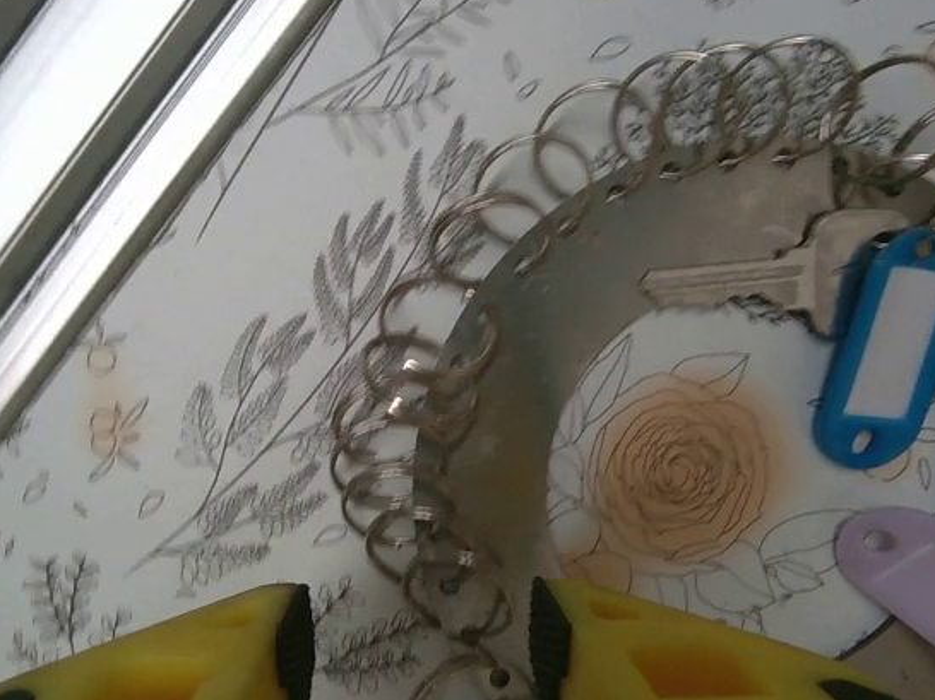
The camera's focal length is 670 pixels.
[request] Which way would a fan aimed from the lilac tag at x=910, y=569 at the silver key at x=726, y=278 push the air, left or right as seen by the camera?
[reply] Left
[request] To get the blue tag at x=889, y=351 farther from the gripper, should someone slide it right or left in the camera image?
[reply] Right
[request] Taking the top-left corner as the origin, which would have the minimum y pixel coordinate, the lilac tag at x=910, y=569 or the silver key at x=726, y=278?
[reply] The silver key
[request] Sweeping your eyes across this photo in one direction, from which side, left or right, should you start so that the blue tag at x=889, y=351 is seen before the silver key at x=726, y=278?
[reply] Right
[request] Which of the lilac tag at x=910, y=569 or the silver key at x=726, y=278 sits with a smaller gap to the image's lower border?
[reply] The lilac tag
